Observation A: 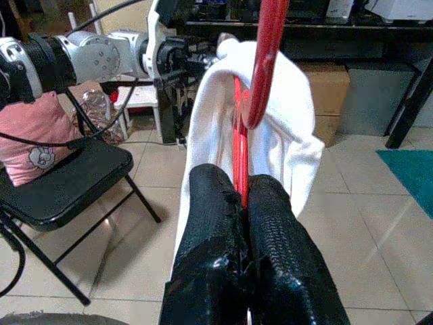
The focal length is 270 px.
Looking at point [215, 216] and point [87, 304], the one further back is point [87, 304].
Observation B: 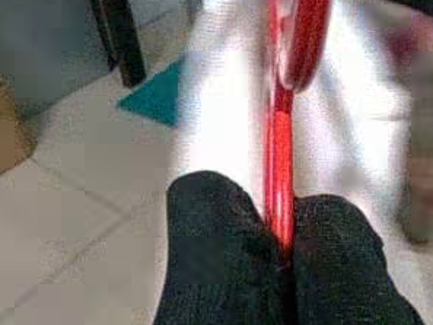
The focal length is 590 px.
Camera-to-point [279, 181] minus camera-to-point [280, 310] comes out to 1 inch.
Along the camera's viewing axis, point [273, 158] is 4 inches out.
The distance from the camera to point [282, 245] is 3 inches.
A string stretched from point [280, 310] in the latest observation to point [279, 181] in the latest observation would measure 1 inch.
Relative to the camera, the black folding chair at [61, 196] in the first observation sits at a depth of 32 inches.
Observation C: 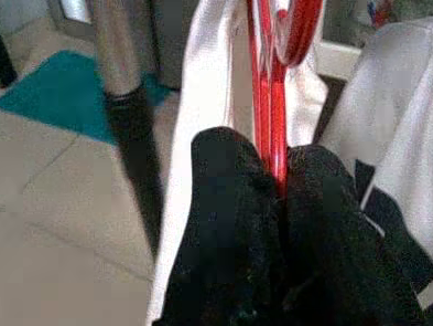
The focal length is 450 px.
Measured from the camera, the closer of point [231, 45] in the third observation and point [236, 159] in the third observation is point [236, 159] in the third observation.
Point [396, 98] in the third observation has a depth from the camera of 11 inches.
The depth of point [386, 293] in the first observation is 36 inches.
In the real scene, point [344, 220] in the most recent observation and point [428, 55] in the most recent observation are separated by 9 inches, point to point.
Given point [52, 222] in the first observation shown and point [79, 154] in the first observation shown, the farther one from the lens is point [79, 154] in the first observation shown.
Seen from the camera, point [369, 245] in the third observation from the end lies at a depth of 40 inches.
